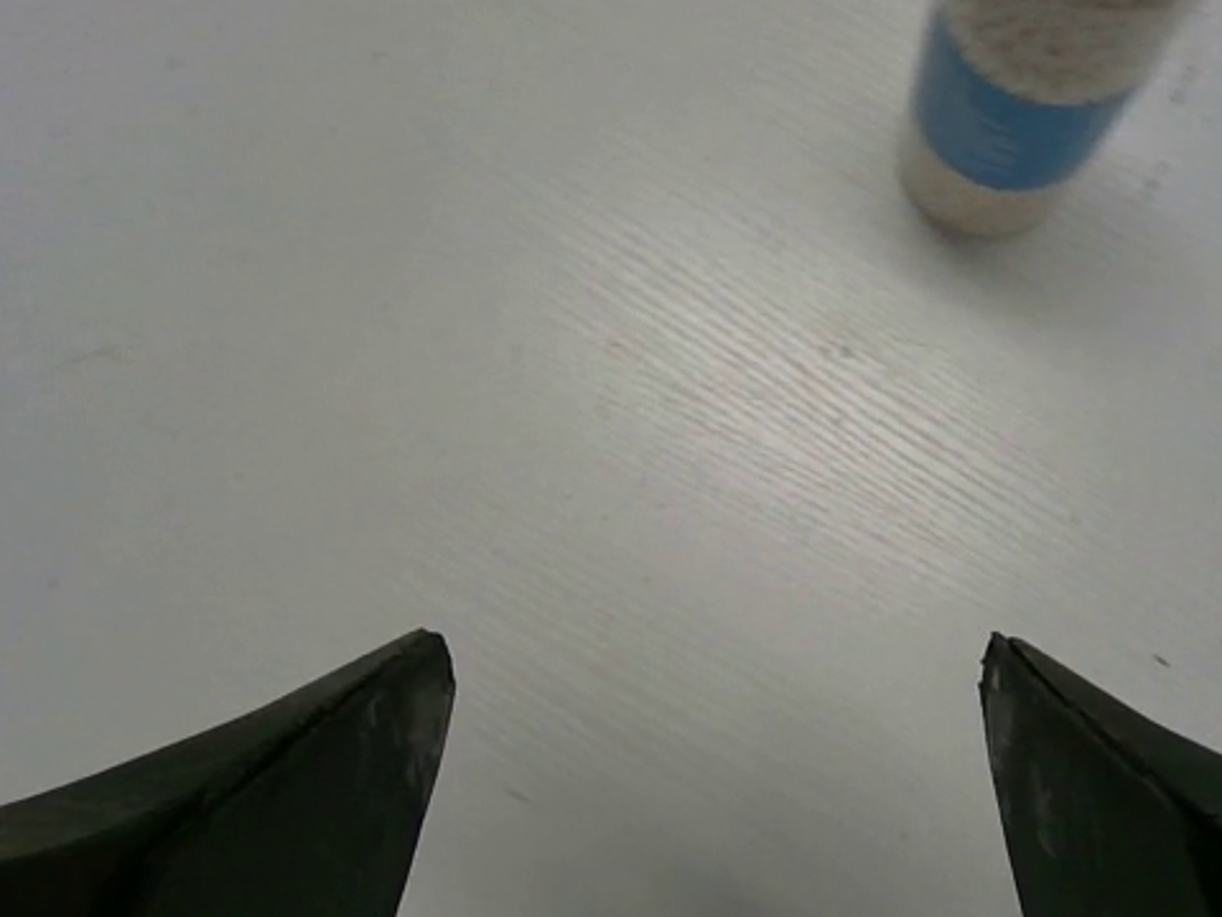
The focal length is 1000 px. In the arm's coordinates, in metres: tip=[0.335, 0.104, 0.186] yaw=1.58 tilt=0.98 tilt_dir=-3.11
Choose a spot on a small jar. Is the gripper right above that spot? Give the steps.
Small jar: pixel (1057, 11)
Going straight down, the gripper lands at: (754, 649)
Gap right in the picture ≈ 0.065 m
Gap up in the picture ≈ 0.131 m
Picture right, in the arm's axes = (cos(yaw), sin(yaw)) = (cos(1.58), sin(1.58)) = (-0.009, 1.000)
Picture up, in the arm's axes = (-sin(yaw), cos(yaw)) = (-1.000, -0.009)
Move = gap right × picture right + gap up × picture up = 0.065 × (-0.009, 1.000) + 0.131 × (-1.000, -0.009) = (-0.132, 0.064) m
Target = tip + move = (0.335, 0.104) + (-0.132, 0.064) = (0.203, 0.168) m
Length of the move = √((-0.132)² + 0.064²) = 0.147 m
Lined up (within 0.02 m)? 0.147 ≥ 0.02, so no
